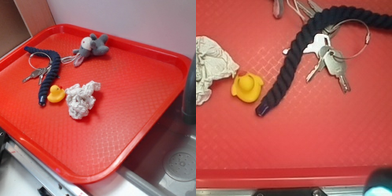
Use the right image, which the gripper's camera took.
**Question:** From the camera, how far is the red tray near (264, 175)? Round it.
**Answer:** 27cm

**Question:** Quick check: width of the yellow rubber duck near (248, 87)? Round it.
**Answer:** 3cm

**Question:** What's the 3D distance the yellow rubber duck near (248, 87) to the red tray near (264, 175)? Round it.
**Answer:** 9cm

